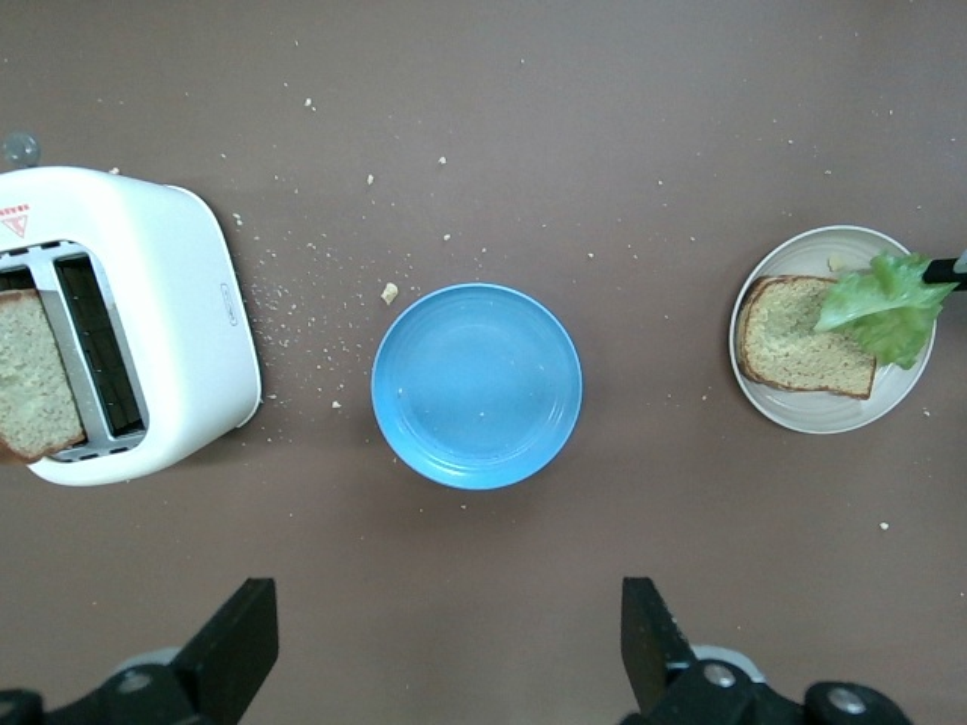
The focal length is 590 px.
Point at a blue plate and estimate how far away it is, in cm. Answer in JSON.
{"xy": [478, 369], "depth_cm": 56.4}
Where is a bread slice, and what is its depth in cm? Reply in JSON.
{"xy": [783, 354], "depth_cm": 54.7}
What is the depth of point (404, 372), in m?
0.561
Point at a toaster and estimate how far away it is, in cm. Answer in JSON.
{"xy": [126, 260], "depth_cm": 39.2}
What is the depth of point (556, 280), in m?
0.557
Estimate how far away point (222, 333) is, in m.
0.491
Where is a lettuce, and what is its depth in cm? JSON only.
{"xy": [884, 305], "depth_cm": 51.0}
